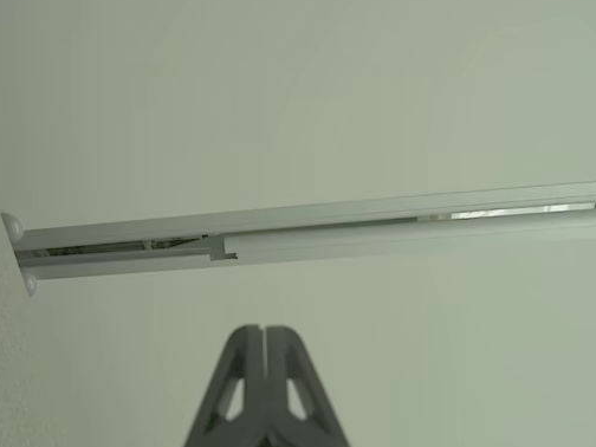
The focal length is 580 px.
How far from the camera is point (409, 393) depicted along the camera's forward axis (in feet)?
2.849

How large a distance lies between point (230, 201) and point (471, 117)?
311mm

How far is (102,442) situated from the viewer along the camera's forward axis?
2.747 feet

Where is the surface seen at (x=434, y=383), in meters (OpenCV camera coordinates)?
(0.210, 0.244, 0.866)

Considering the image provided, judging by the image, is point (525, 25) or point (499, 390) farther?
point (499, 390)

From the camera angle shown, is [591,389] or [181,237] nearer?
[181,237]

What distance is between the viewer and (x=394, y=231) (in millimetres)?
770

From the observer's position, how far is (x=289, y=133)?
0.706 m

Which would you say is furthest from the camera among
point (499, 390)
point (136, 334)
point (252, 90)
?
point (499, 390)

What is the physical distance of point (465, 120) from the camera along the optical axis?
0.725 m

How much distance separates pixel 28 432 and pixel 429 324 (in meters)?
0.598

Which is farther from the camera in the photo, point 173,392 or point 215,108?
point 173,392

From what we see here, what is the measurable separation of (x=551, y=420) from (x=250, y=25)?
0.759 meters

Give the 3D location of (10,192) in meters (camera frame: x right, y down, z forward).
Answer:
(-0.346, -0.039, 0.690)

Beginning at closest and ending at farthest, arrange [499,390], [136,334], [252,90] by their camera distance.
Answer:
[252,90]
[136,334]
[499,390]

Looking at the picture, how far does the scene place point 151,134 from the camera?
0.688 metres

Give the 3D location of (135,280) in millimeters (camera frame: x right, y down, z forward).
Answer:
(-213, 75, 750)

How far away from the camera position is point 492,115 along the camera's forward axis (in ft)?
2.385

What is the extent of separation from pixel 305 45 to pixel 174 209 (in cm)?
24.9

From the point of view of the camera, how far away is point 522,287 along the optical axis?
2.683 feet

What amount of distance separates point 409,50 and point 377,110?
0.074 meters

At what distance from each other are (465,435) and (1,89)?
2.704 feet

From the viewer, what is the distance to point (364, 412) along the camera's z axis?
87.2 centimetres
